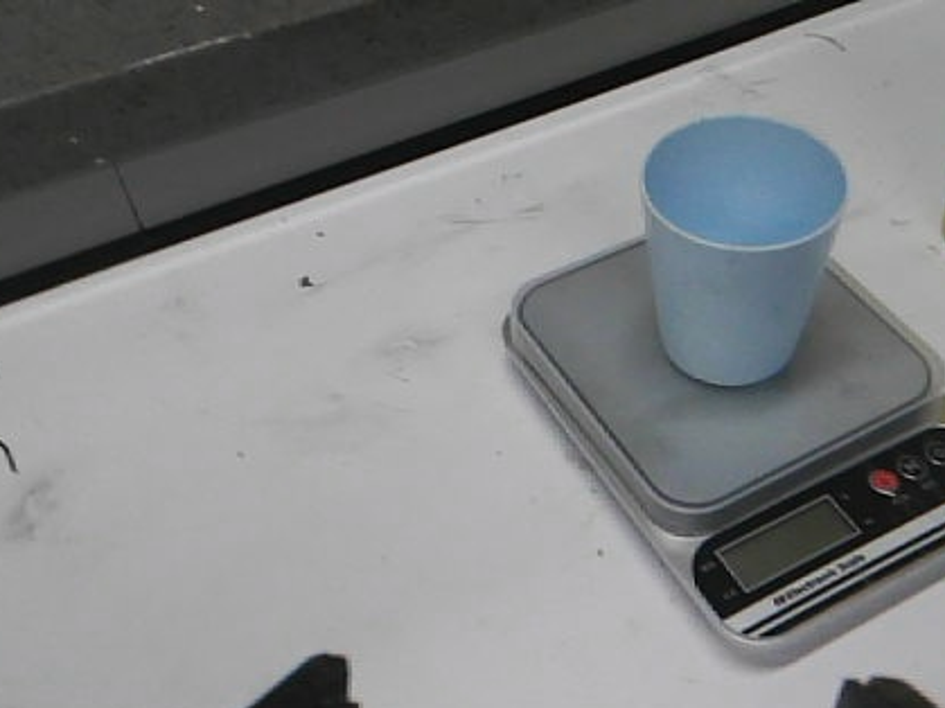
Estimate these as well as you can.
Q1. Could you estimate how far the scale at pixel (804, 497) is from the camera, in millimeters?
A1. 436mm

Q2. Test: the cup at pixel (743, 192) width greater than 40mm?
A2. yep

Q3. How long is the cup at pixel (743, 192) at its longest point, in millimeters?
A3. 102mm

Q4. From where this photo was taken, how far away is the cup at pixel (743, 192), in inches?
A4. 17.3in

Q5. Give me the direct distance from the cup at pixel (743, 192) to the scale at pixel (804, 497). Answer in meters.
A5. 0.123m

